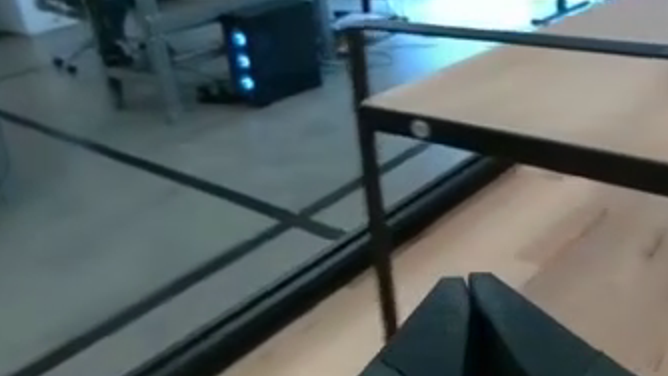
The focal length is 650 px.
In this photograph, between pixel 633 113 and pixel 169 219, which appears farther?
pixel 169 219

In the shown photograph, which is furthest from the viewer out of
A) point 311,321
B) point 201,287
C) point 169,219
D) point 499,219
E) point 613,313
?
point 169,219

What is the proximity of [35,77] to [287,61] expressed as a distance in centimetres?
221.7

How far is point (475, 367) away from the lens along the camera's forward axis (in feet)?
0.286

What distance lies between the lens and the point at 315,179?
2.700m

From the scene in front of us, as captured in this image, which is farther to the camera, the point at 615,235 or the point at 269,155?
the point at 269,155

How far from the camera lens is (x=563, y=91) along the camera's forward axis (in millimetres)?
254

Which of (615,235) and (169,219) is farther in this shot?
(169,219)

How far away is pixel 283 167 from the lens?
9.386ft

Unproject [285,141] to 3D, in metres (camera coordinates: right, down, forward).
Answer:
(-0.224, -0.224, 3.144)

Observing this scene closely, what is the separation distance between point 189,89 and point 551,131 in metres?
3.959

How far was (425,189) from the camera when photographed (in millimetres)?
485

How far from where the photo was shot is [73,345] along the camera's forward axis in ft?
6.204

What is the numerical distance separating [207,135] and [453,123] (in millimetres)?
3221

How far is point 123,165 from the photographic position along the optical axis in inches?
124.01

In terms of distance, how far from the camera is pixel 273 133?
10.676 feet

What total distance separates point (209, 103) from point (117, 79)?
0.581 m

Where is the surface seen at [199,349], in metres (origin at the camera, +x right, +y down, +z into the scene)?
(-0.072, 0.087, 0.360)

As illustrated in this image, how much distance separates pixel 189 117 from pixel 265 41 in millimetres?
591

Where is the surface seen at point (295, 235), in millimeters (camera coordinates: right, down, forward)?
(-129, 164, 2290)

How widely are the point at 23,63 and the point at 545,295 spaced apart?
545.2 centimetres

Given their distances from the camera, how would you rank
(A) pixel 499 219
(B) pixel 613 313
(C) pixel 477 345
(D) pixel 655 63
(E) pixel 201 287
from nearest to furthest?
(C) pixel 477 345, (D) pixel 655 63, (B) pixel 613 313, (A) pixel 499 219, (E) pixel 201 287

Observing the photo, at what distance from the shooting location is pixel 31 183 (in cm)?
308.6
